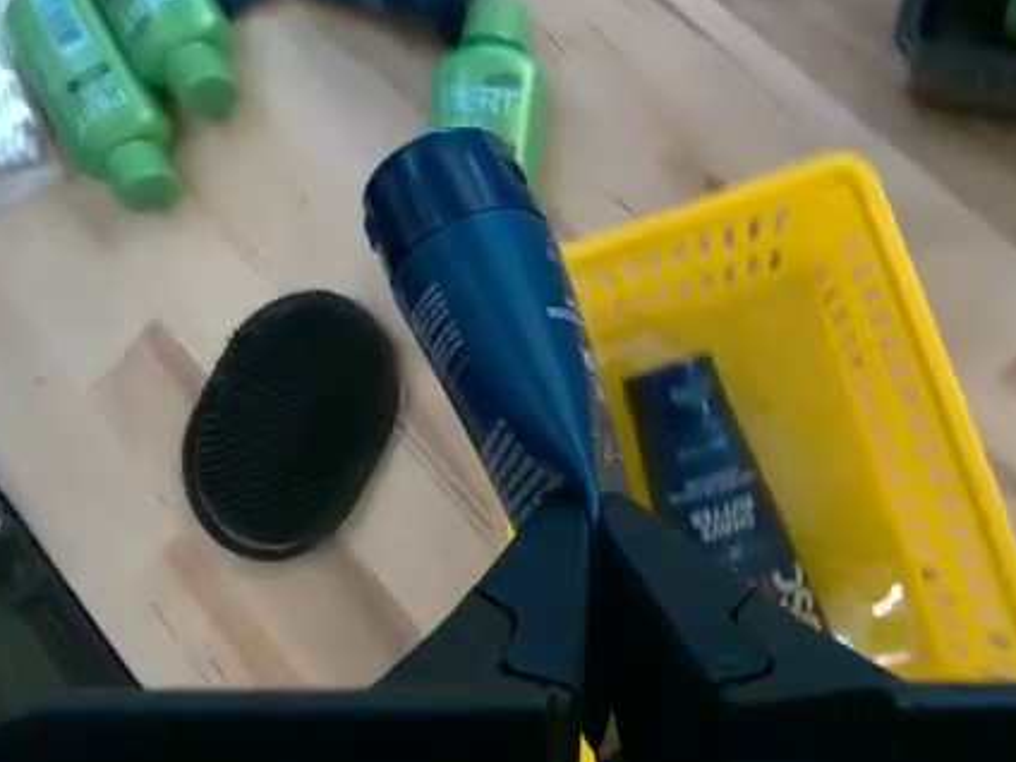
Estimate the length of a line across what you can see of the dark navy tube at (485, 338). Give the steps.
Physical size ≈ 2.3 cm
Opposite edges: (432, 365), (572, 296)
Size in the image = √((572 − 432)² + (365 − 296)²) = 156 px
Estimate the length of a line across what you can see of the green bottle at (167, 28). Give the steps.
Physical size ≈ 3.7 cm
Opposite edges: (127, 49), (217, 4)
Size in the image = √((217 − 127)² + (49 − 4)²) = 101 px
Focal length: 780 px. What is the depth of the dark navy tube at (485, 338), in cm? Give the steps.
Distance = focal length × physical size ÷ size in the image = 780 × 2.3 ÷ 156 = 11.5 cm
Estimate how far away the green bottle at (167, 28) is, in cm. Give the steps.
Distance = focal length × physical size ÷ size in the image = 780 × 3.7 ÷ 101 = 28.6 cm
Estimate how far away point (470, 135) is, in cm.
12.1
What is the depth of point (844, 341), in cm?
23.0
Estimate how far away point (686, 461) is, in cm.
21.8
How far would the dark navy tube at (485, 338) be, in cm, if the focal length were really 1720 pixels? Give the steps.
Distance = focal length × physical size ÷ size in the image = 1720 × 2.3 ÷ 156 = 25.4 cm
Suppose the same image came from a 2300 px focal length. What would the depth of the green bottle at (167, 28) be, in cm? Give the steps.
Distance = focal length × physical size ÷ size in the image = 2300 × 3.7 ÷ 101 = 84.3 cm
